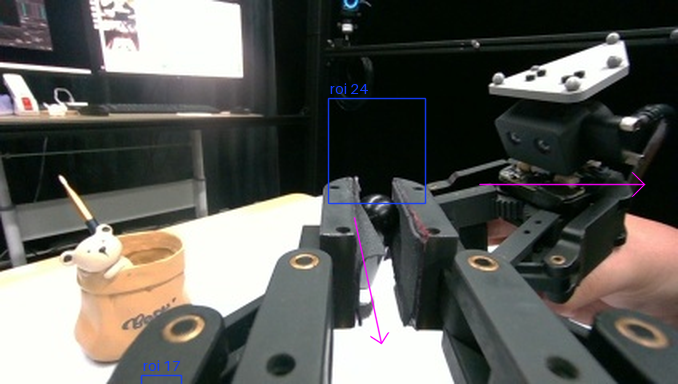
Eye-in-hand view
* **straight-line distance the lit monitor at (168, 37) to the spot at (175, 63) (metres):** 0.11
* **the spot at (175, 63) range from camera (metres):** 1.65
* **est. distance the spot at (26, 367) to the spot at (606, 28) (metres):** 1.33
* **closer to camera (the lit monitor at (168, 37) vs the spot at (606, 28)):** spot at (606, 28)
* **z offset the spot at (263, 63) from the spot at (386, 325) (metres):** 1.84
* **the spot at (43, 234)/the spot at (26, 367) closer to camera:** spot at (26, 367)
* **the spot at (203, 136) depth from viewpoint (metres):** 2.09
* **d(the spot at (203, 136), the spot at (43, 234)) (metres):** 0.93
